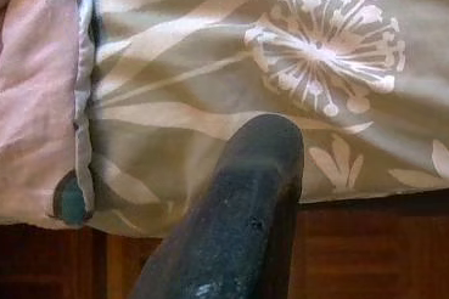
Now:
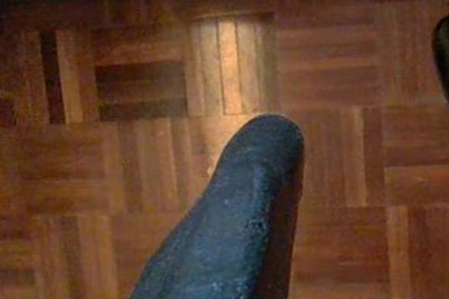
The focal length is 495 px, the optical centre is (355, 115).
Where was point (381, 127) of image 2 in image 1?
out of view
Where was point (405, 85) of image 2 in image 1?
[423, 292]
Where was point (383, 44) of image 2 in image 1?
[404, 254]
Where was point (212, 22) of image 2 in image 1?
hidden
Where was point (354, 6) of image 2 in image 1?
[379, 219]
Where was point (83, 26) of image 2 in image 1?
hidden
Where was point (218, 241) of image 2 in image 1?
on the gripper
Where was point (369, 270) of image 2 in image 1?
out of view
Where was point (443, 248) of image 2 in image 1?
out of view
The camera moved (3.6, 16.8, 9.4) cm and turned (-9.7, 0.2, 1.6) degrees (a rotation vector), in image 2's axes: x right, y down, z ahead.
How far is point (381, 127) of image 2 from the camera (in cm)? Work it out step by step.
Same point in image 1: out of view, so can't triangulate
Depth by eye ~ 65.0 cm
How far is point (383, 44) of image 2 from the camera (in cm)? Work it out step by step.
Same point in image 1: (404, 254)
Lens distortion: small
Corrected for the turn = (404, 254) rotated by (9.7, -0.2, -1.6) degrees = (403, 166)
Shift in y = 166 - 44 = 122 px
Pixels from centre = 166 - 115 = 51 px
Depth = (focal length * move down - pixels from centre * move ahead) / shift = (495 * 16.8 - 51 * 9.4) / 122 = (8316 - 479.4) / 122 = 7836.6 / 122 = 64.2 cm
